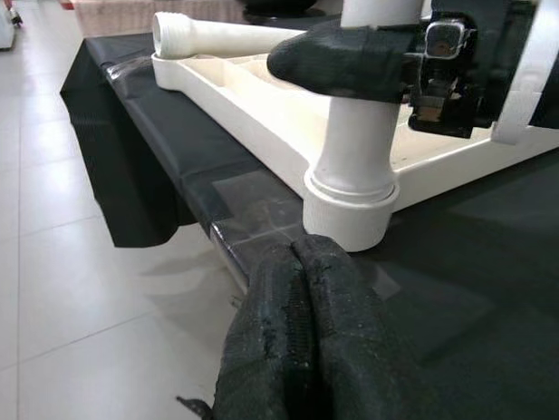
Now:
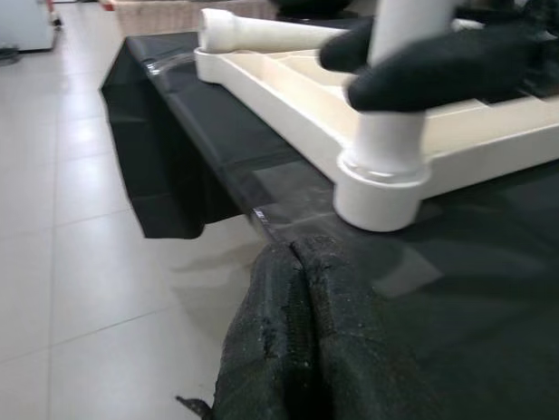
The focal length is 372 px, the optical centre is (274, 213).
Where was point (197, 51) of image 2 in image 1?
[153, 56]
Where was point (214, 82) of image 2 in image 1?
[172, 88]
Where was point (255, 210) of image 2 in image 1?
[214, 224]
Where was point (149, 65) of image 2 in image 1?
[108, 69]
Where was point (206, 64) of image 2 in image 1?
[163, 71]
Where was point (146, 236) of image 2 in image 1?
[116, 243]
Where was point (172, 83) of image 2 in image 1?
[131, 88]
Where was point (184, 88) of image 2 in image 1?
[143, 94]
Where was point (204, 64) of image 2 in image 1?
[161, 71]
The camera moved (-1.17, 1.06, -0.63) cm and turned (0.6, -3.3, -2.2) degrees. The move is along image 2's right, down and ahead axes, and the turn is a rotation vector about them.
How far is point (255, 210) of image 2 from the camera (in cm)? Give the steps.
Match in image 1: (214, 224)
Lens distortion: small
Corrected for the turn = (214, 224) rotated by (-0.6, 3.3, 2.2) degrees = (235, 226)
Disparity in x = 235 - 255 = -20 px
Pixels from centre = 235 - 274 = -39 px
Depth = (focal length × move right - pixels from centre × move ahead) / disparity = (372 × (-1.17) - (-39) × (-0.63)) / (-20) = (-435.24 - 24.57) / (-20) = -459.81 / (-20) = 23.0 cm
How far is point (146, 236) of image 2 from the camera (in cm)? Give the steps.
Match in image 1: (116, 243)
Lens distortion: small
Corrected for the turn = (116, 243) rotated by (-0.6, 3.3, 2.2) degrees = (140, 241)
Disparity in x = 140 - 146 = -6 px, too small to triangulate
Depth ≈ 84.5 cm
